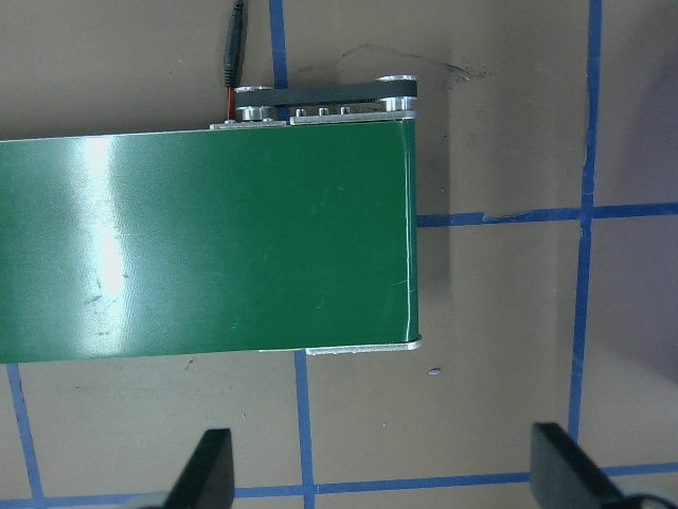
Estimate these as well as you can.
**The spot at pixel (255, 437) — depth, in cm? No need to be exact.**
The spot at pixel (255, 437) sits about 43 cm away.

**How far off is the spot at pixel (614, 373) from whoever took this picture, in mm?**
422 mm or so.

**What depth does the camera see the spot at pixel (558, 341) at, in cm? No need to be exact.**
The depth is 41 cm.

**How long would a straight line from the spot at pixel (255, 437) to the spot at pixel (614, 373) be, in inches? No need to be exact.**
I'd say 12 in.

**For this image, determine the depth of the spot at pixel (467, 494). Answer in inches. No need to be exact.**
Estimated at 17 in.

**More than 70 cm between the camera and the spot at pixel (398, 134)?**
no

